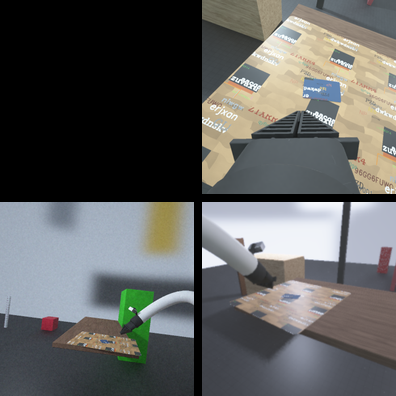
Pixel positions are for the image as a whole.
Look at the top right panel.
- How much should the hand move in the plane perpendicular to the gripper's axis to point right at the card? No need to be exact. Reply in plain English.
- Adjust 38 millimetres right and 4 millimetres up.
- How far must the end effector move forward until its tips are level with the card? No need to be exact. Reply in plain English.
- Something like 115 millimetres.
